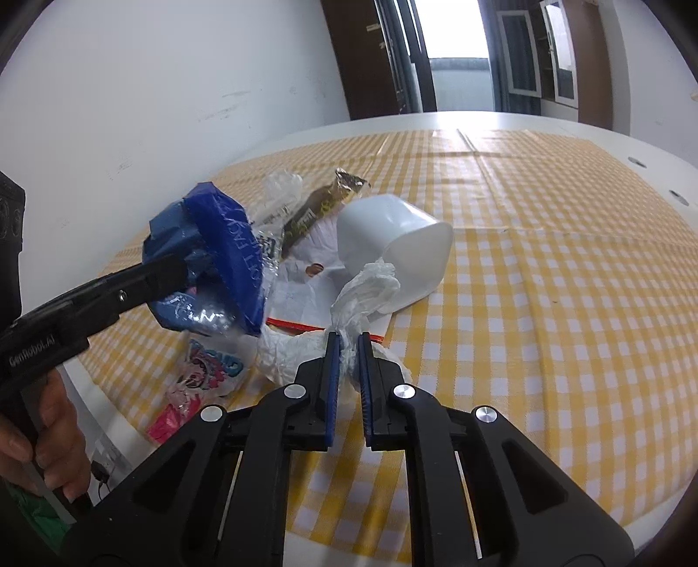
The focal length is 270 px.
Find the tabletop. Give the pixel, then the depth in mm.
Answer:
(567, 270), 170 mm

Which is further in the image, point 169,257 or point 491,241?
point 491,241

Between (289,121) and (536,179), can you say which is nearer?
(536,179)

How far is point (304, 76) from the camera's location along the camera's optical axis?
4.483 ft

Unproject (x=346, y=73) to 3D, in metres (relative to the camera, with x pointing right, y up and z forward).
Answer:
(-0.006, 1.762, 1.839)

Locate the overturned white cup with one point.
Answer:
[393,244]

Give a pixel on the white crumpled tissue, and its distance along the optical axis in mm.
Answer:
(362, 297), 128 mm

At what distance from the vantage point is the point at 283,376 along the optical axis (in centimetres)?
12.1

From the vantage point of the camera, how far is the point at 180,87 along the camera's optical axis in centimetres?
62.1

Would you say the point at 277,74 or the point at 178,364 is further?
the point at 277,74

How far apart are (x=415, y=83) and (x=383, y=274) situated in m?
3.415

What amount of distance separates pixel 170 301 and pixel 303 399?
89mm

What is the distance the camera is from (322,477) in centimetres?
10.9

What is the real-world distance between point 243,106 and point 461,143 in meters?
0.964

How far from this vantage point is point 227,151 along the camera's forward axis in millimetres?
915

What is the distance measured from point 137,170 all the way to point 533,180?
0.942 meters

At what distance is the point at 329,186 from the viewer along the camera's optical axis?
8.95 inches

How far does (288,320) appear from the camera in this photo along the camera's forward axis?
0.632ft

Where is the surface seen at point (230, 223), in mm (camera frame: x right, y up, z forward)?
(-59, 27, 124)

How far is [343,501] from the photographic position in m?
0.097
